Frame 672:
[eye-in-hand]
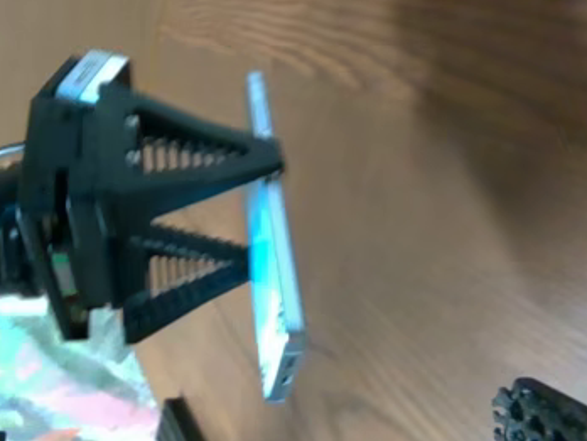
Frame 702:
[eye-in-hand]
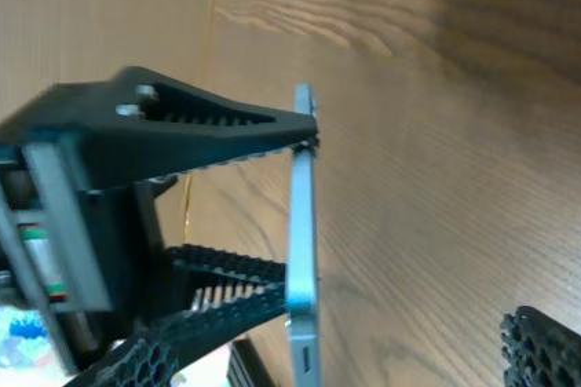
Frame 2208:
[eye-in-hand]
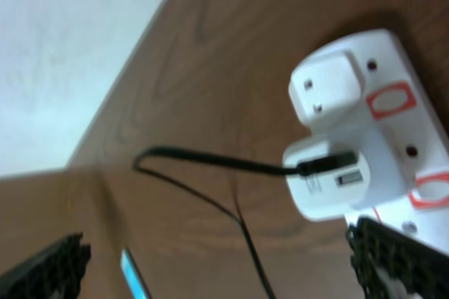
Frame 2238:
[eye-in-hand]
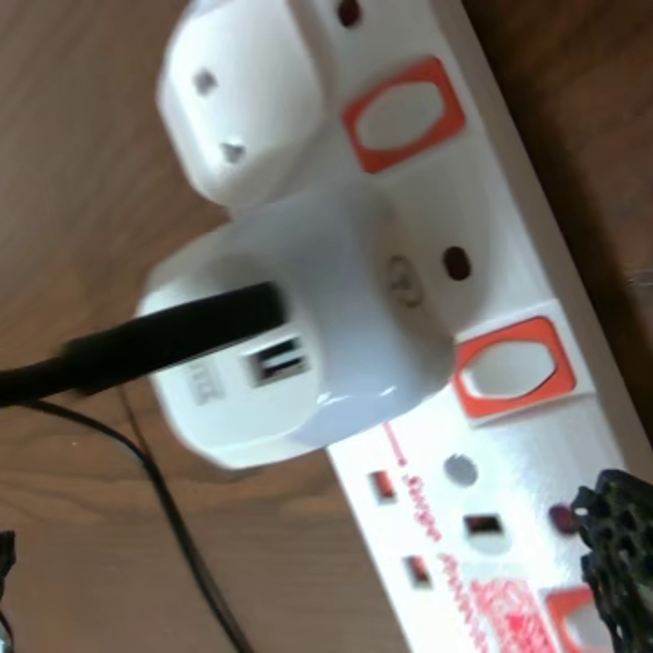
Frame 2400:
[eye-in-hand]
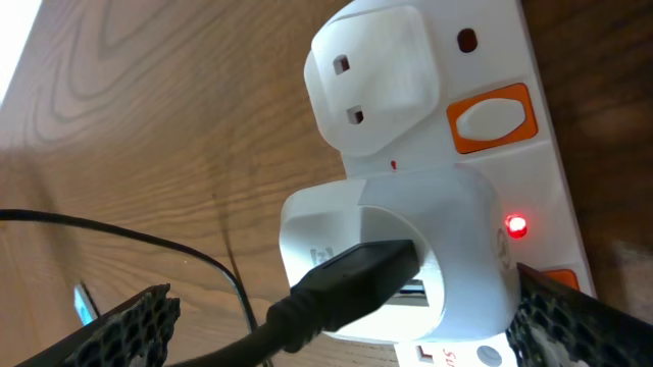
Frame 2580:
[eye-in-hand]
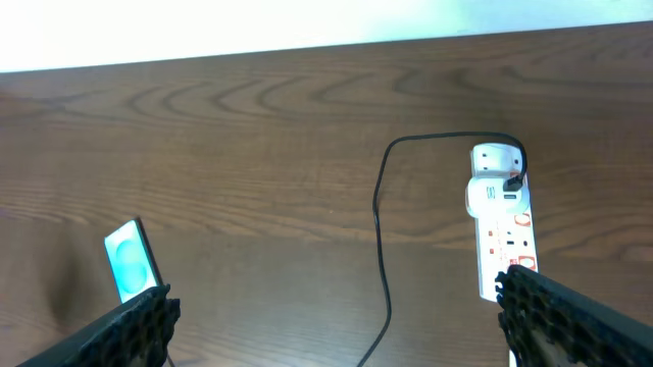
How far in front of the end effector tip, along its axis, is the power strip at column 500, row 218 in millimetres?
The approach-axis offset between the TCP and the power strip at column 500, row 218 is 292 millimetres.
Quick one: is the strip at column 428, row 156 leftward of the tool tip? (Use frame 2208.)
no
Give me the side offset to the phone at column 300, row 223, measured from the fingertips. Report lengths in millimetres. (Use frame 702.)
The arm's lateral step to align the jaws with the phone at column 300, row 223 is 6 millimetres to the left.
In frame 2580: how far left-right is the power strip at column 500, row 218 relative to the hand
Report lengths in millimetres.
For the fingers to line up with the power strip at column 500, row 218, the hand should shift 223 millimetres to the right.
